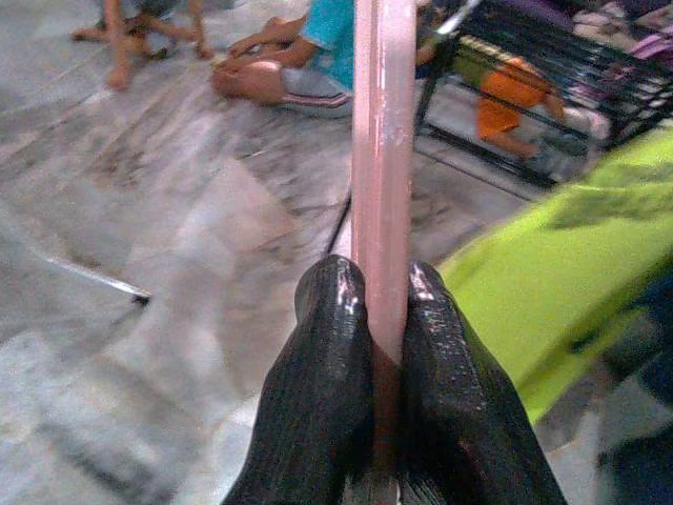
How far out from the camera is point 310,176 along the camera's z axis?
123.4 cm

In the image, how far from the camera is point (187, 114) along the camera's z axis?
1302 millimetres

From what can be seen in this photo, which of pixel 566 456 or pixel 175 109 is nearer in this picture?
pixel 566 456

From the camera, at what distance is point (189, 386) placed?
79.0cm

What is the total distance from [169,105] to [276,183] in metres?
0.452

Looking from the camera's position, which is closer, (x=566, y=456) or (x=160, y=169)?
(x=566, y=456)

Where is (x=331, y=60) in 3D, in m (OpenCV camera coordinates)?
(-0.021, -0.577, 1.315)

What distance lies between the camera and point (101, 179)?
1.059m

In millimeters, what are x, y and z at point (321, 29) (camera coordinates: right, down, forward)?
(-50, -626, 1224)

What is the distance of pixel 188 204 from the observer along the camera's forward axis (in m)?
1.066

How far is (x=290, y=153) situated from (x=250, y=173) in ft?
0.522

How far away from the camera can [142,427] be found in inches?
28.72

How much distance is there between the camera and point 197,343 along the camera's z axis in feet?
2.770

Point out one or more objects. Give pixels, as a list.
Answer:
- pink hanger [380, 158]

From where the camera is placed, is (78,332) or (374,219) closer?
(374,219)

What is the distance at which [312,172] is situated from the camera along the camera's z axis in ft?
4.103

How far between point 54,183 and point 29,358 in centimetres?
45.2

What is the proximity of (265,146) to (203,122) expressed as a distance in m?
0.207
